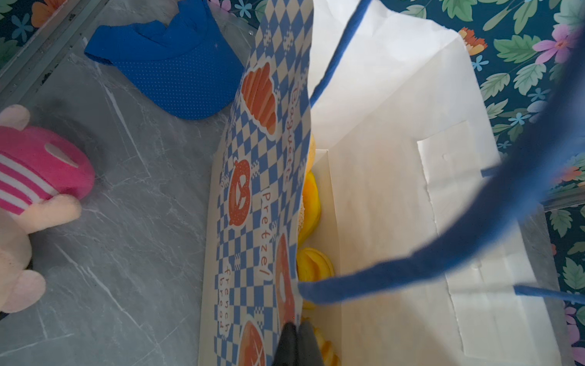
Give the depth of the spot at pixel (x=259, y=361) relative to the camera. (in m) 0.138 m.
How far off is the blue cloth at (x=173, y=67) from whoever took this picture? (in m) 0.372 m.
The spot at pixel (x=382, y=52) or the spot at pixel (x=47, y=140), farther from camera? The spot at pixel (x=47, y=140).
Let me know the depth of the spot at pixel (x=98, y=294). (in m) 0.284 m.
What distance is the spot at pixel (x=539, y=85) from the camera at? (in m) 0.483 m.
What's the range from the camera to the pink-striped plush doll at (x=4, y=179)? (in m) 0.230 m.
